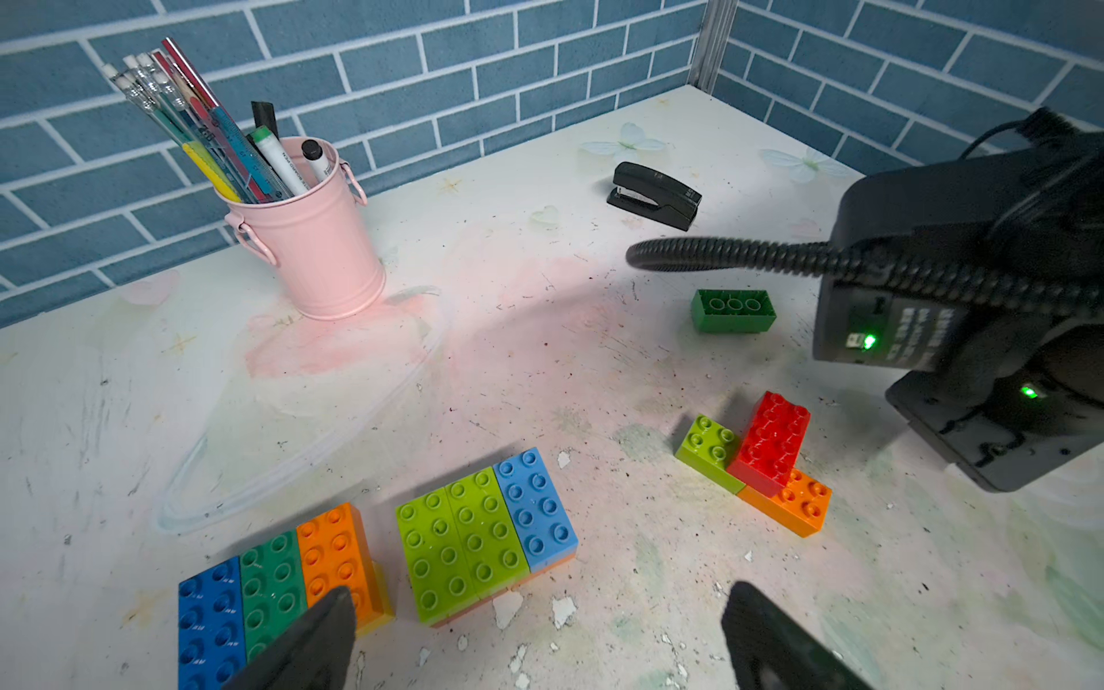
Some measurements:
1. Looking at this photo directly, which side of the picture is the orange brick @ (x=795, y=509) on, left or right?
right
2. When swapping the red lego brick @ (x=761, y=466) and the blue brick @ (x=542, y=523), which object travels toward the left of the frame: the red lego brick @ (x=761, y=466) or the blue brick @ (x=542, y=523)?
the red lego brick
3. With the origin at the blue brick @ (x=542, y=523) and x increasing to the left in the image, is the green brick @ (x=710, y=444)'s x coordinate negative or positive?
negative
